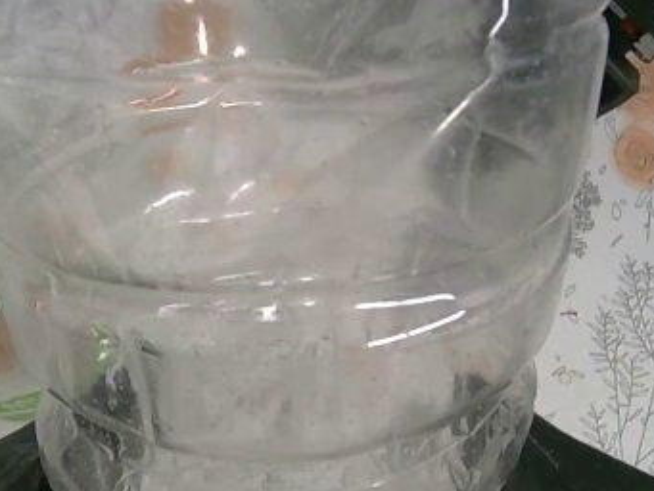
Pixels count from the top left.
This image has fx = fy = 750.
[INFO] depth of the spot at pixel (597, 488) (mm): 86
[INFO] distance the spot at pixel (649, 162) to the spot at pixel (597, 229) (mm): 48
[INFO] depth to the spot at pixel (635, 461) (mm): 351
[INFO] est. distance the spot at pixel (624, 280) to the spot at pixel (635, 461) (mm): 86
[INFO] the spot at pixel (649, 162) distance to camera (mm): 393
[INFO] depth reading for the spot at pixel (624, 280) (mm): 374
